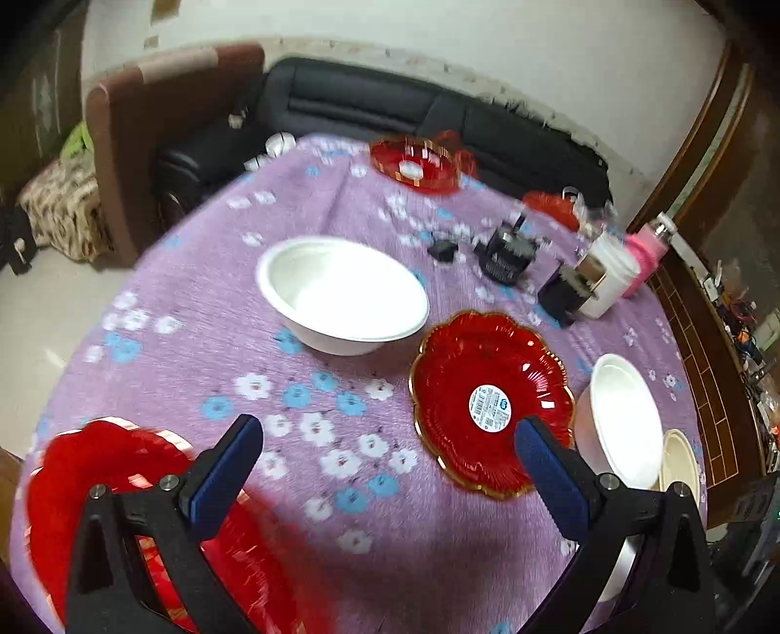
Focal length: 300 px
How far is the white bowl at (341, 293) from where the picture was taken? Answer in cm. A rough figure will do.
The camera is 27 centimetres from the white bowl at (341, 293).
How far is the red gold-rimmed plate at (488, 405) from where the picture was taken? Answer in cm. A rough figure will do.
The camera is 25 centimetres from the red gold-rimmed plate at (488, 405).
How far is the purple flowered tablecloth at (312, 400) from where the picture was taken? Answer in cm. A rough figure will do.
The camera is 21 centimetres from the purple flowered tablecloth at (312, 400).
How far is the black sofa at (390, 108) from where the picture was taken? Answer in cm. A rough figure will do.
The camera is 105 centimetres from the black sofa at (390, 108).
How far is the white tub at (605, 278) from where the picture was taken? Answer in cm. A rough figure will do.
The camera is 33 centimetres from the white tub at (605, 278).
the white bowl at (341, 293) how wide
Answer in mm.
I'd say 126 millimetres.
